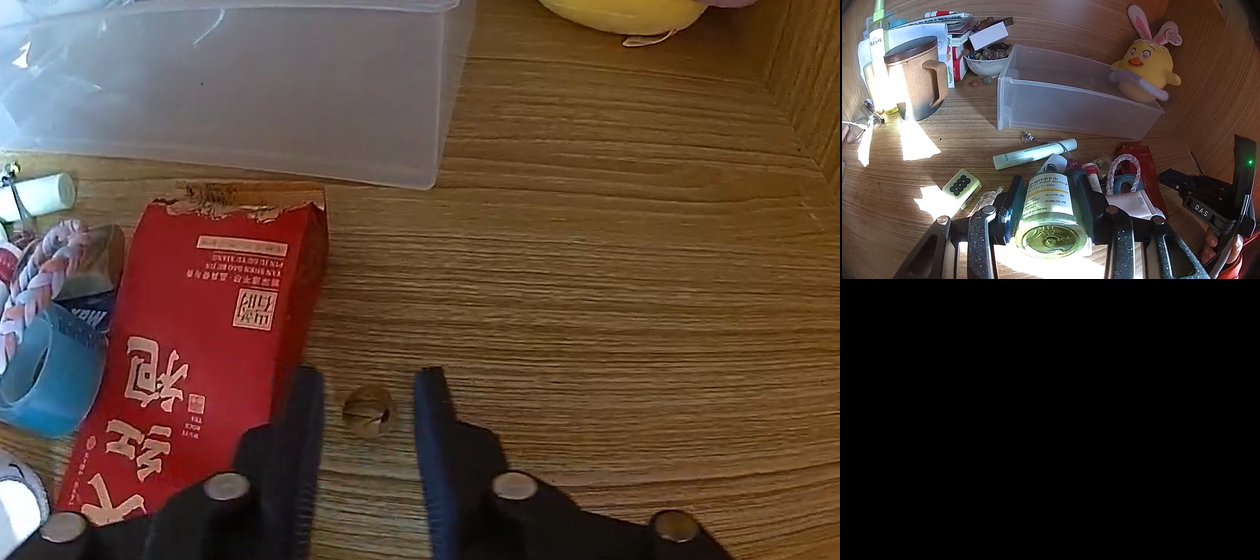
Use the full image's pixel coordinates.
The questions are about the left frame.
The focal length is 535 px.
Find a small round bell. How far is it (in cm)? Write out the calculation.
Location: (369, 410)
Edge pixels: (352, 433), (384, 387)
Apparent size = sqrt((384 - 352)^2 + (433 - 387)^2) = 56 px
Physical size ≈ 1.5 cm
Depth = focal length * physical size / apparent size = 535 * 1.5 / 56 = 14.3 cm
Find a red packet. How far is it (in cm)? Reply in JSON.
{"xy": [201, 337], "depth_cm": 13.6}
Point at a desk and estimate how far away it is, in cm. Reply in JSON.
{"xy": [632, 285], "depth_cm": 15.3}
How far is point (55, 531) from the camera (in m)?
0.063
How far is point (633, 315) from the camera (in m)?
0.146
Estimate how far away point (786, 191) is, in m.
0.174
